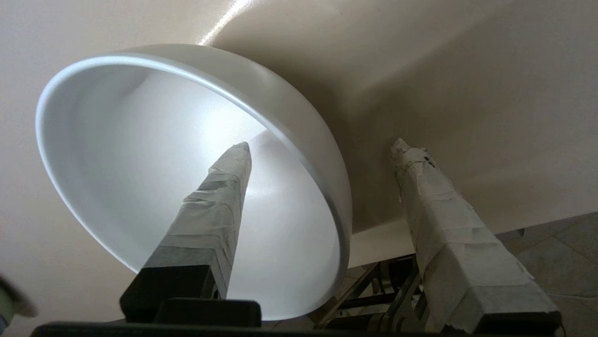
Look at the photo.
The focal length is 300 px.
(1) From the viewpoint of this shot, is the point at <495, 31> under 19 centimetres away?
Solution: Yes.
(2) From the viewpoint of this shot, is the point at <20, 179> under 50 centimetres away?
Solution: Yes.
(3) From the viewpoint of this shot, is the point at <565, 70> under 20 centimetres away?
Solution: Yes.
